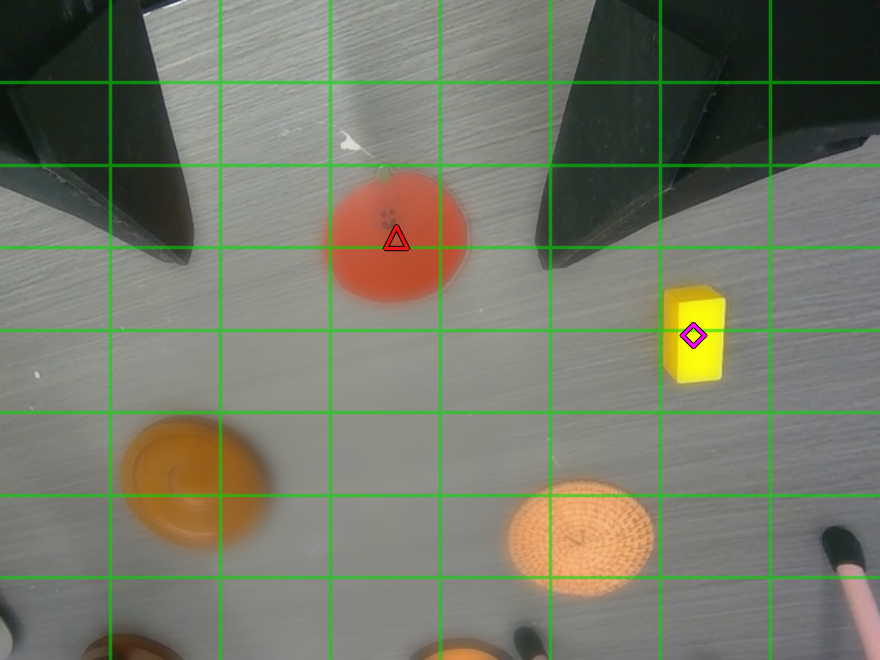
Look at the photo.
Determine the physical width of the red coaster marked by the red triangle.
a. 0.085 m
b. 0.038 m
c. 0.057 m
a
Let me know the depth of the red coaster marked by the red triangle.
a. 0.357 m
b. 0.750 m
a
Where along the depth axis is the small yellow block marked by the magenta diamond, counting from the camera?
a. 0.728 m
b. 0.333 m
b
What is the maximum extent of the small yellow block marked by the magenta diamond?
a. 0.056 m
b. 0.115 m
a
